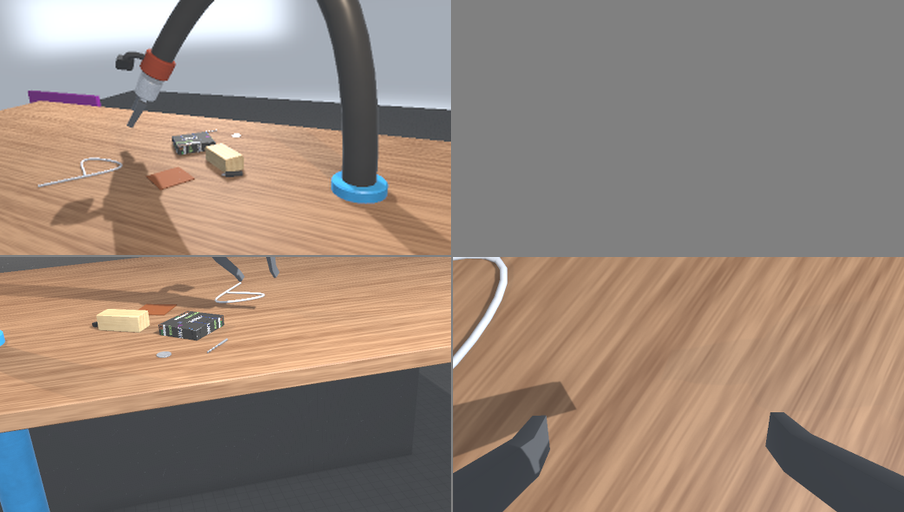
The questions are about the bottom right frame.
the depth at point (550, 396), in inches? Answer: 7.3 in
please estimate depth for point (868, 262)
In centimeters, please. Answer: 28.3 cm
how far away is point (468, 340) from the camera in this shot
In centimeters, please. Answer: 17.2 cm
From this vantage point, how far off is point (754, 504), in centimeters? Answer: 21.4 cm
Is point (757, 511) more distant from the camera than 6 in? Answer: yes
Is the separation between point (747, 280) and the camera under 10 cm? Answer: no
